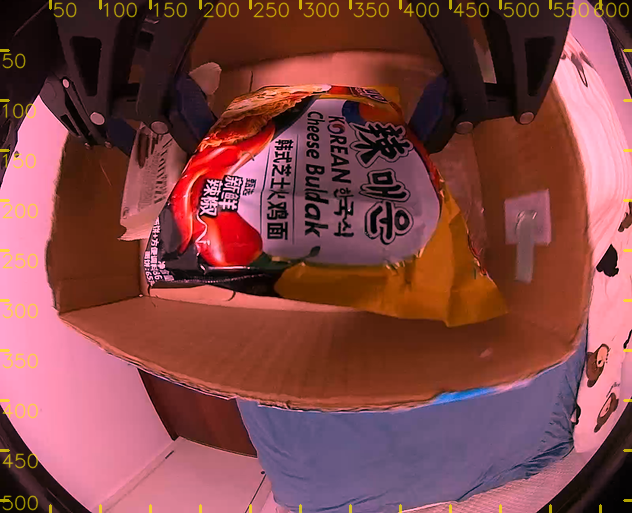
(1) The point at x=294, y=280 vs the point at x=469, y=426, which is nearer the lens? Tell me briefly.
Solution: The point at x=294, y=280 is nearer the lens.
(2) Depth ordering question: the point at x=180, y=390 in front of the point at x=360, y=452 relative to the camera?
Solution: No.
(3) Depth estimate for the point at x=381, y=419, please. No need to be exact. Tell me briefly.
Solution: About 0.48 m.
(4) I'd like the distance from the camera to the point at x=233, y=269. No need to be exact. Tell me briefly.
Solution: Maybe 0.06 m.
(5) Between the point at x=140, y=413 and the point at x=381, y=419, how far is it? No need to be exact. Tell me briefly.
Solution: Estimated: 1.72 m.
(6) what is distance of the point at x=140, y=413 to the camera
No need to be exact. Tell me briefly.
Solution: Approximately 1.08 m.
